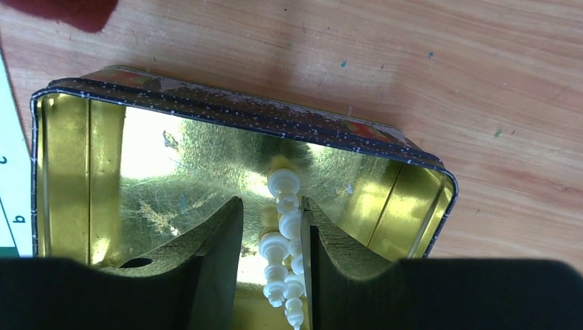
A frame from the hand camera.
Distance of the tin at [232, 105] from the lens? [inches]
About 5.1 inches.
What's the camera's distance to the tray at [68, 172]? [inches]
5.6 inches.
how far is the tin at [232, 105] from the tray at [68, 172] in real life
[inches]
roughly 3.3 inches
